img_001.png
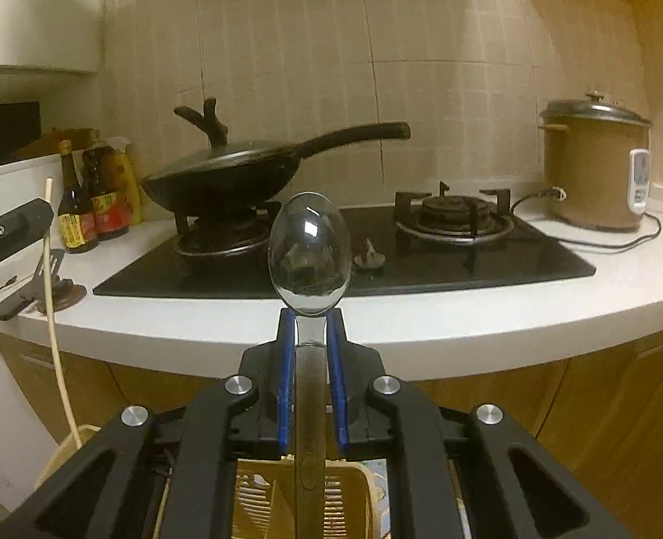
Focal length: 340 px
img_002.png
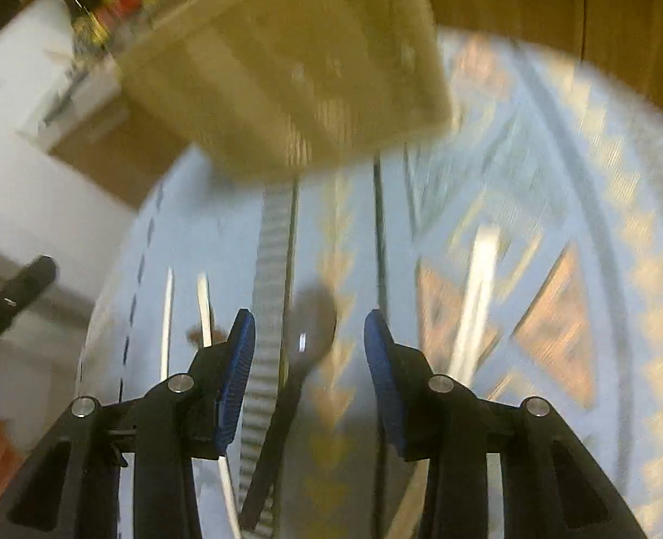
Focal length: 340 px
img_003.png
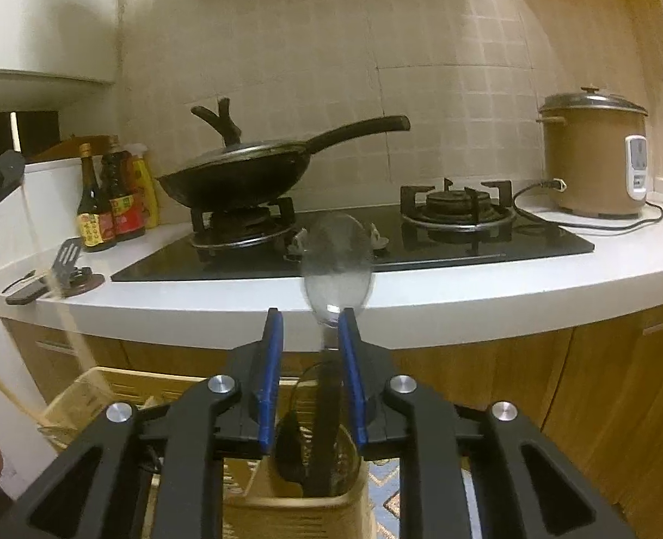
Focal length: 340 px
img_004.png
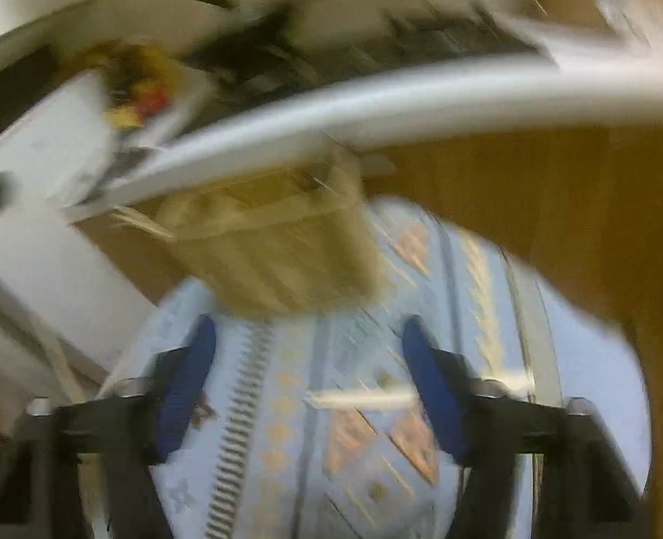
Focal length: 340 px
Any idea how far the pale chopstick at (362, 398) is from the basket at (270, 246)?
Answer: 15.2 centimeters
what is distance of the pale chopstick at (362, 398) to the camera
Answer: 27.6 centimeters
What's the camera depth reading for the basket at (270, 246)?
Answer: 26.7 centimeters
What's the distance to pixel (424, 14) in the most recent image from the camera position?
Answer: 51.1 centimeters
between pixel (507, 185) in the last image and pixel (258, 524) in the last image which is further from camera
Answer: pixel (507, 185) in the last image
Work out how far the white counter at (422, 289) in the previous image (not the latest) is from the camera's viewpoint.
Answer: 33.6 centimeters
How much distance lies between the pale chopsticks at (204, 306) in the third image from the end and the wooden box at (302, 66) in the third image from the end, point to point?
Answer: 18.1 centimeters
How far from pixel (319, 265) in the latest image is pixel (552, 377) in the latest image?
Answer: 22.4 centimeters
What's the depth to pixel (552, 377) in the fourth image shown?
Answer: 22.4 centimeters
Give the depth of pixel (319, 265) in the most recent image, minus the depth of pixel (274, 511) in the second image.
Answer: 12.1 centimeters
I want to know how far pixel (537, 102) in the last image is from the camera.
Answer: 33.5 centimeters
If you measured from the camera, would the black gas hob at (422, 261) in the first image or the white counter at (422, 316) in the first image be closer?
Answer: the white counter
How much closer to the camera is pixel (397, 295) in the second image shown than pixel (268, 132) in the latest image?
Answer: 24.1 centimeters
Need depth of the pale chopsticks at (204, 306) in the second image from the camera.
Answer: 24.2 centimeters
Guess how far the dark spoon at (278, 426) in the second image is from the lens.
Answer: 18.6 centimeters
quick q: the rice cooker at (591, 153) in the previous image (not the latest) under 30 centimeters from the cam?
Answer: no
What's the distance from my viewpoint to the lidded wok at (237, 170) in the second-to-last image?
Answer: 49.6 centimeters
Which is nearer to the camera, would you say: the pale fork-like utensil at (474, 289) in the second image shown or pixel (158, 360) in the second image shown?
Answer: the pale fork-like utensil at (474, 289) in the second image shown
